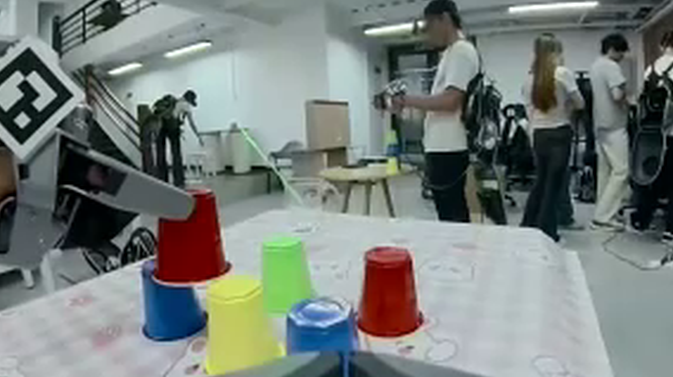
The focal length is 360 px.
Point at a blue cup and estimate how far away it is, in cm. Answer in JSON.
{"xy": [321, 323], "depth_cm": 23.4}
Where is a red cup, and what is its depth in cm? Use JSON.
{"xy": [188, 257], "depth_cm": 29.8}
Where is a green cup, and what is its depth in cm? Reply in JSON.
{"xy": [283, 257], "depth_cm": 39.2}
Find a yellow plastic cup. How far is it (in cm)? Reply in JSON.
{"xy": [240, 340], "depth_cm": 26.8}
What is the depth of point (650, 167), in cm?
240.1
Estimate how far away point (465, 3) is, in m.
4.744
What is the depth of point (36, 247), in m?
0.218
